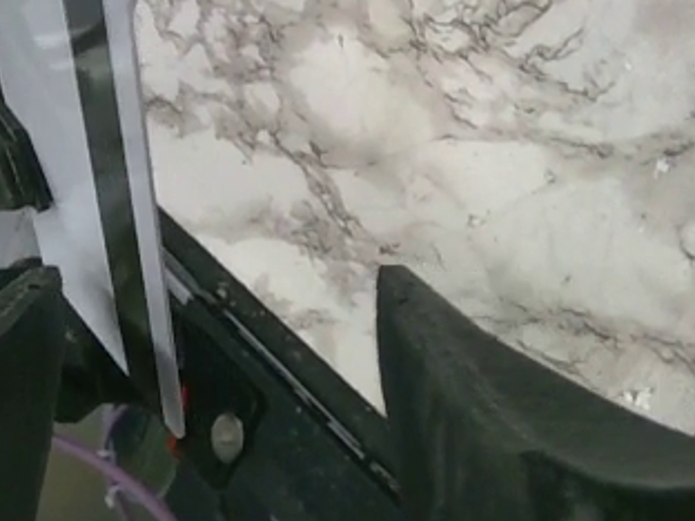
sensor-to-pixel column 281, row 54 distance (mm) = 566
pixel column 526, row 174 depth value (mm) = 426
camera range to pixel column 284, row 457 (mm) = 522
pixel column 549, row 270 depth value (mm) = 413
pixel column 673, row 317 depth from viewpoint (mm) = 371
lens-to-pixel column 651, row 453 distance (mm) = 74
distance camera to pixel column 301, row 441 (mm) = 514
